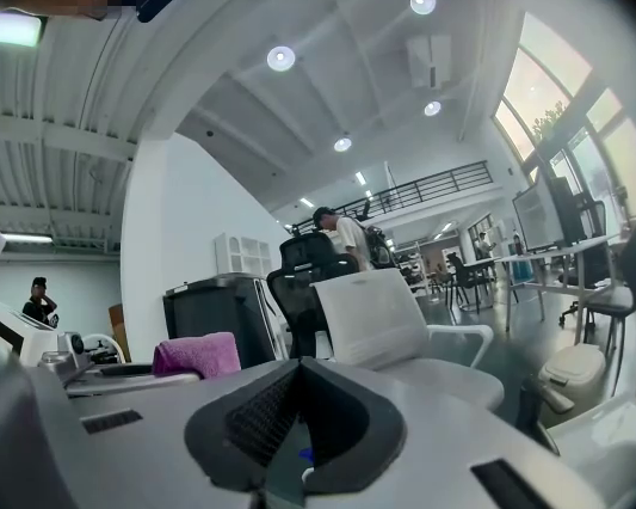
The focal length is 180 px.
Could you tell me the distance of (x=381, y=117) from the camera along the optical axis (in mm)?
4821

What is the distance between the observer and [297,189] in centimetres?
652.2

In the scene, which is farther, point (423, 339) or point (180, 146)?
point (180, 146)

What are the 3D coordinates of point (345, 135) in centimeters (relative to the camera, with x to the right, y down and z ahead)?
(96.4, -394.8, 549.9)

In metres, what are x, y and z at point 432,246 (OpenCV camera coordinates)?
(4.340, -0.345, 6.346)

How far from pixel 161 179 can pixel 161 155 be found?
0.249m

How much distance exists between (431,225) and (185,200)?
6.800 metres

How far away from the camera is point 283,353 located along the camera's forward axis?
1216 millimetres

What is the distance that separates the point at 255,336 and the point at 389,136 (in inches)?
266.96

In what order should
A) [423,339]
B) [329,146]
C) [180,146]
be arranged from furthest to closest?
[329,146] → [180,146] → [423,339]

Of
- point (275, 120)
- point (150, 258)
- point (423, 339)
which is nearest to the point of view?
point (423, 339)

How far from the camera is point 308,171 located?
6.339m

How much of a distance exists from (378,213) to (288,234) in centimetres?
334.5

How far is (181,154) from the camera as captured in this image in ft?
7.031

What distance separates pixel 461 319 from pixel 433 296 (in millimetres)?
2764

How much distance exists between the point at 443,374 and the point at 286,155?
274.25 inches

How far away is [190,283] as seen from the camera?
0.848 meters

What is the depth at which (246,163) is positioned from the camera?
5.592 meters

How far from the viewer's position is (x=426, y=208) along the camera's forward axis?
199.63 inches

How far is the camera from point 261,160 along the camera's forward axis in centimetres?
585.6

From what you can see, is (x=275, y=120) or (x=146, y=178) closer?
(x=146, y=178)

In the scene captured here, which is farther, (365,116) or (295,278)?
(365,116)

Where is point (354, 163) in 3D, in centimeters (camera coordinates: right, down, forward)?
(128.4, -310.4, 584.6)
